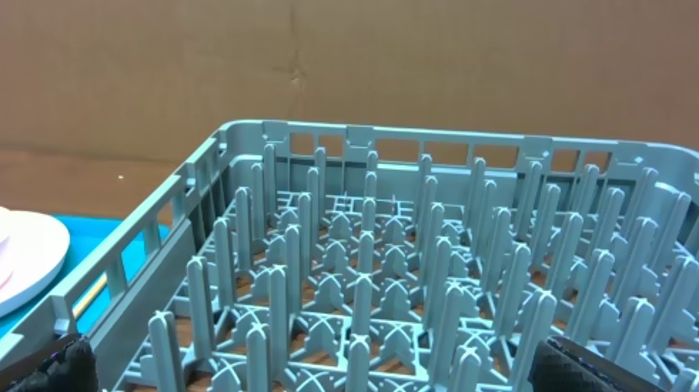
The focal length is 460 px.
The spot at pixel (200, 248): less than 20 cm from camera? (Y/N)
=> N
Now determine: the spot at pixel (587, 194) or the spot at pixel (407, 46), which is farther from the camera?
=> spot at pixel (407, 46)
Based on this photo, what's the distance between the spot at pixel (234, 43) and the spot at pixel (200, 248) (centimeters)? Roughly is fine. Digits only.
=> 29
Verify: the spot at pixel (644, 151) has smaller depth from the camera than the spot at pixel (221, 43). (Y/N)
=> Y
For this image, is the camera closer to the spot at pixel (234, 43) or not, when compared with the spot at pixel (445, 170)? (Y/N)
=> N
